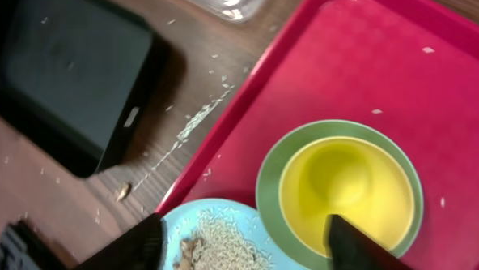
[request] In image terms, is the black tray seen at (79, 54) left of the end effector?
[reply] yes
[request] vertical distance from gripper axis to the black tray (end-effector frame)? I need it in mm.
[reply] up 21 millimeters
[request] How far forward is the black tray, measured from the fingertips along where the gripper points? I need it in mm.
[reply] 263 millimeters
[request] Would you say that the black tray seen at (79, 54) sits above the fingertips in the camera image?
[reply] yes
